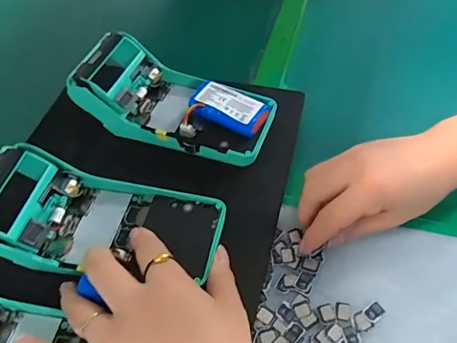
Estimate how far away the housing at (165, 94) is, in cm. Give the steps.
Endpoints: (78, 64), (261, 147)
Actual size ≈ 18.5 cm
Size in pixels = √((261 - 78)² + (147 - 64)²) = 201 px
Focal length ≈ 390 px
Depth = focal length · actual size / size in pixels = 390 · 18.5 / 201 = 35.9 cm
